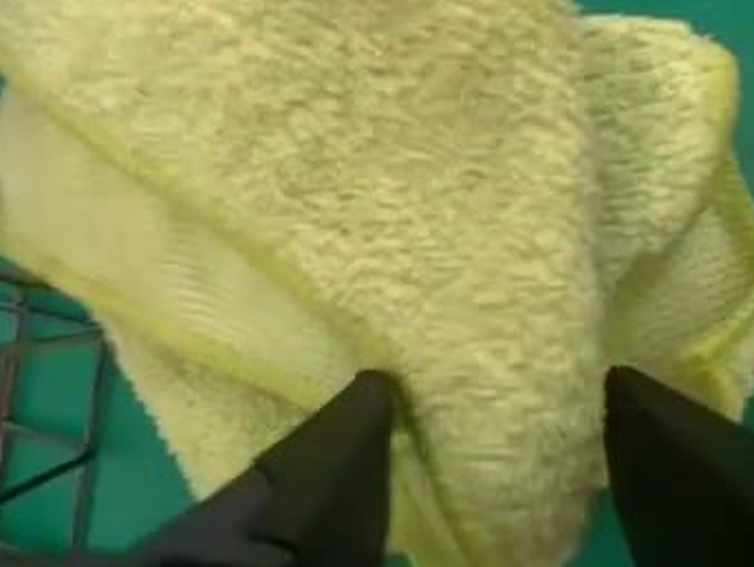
Query: to point at the yellow towel at (345, 164) how must the gripper move in left right and up down
Options: right by 2.2 cm and up by 3.7 cm | right by 2.2 cm and down by 3.7 cm | left by 2.2 cm and up by 3.7 cm | left by 2.2 cm and down by 3.7 cm
Result: left by 2.2 cm and up by 3.7 cm
Query: How far in the gripper's pointing direction does the yellow towel at (345, 164) lie beyond the fingertips (cm)?
Result: 0.9 cm.
